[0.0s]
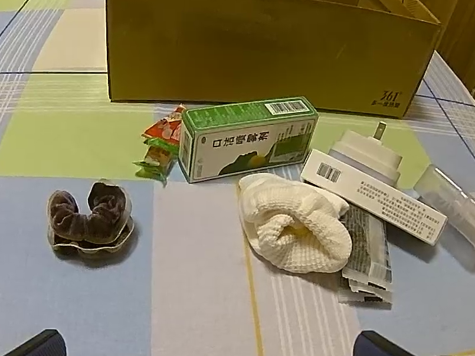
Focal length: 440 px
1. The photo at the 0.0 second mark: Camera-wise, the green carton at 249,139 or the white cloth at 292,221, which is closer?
the white cloth
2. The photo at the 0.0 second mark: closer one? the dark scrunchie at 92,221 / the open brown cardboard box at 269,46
That would be the dark scrunchie.
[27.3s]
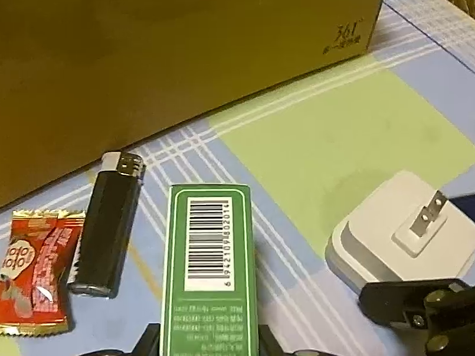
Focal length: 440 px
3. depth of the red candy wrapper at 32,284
The red candy wrapper at 32,284 sits about 18.6 centimetres away.
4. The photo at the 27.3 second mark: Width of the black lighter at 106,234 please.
About 2.4 centimetres, judging by the image.
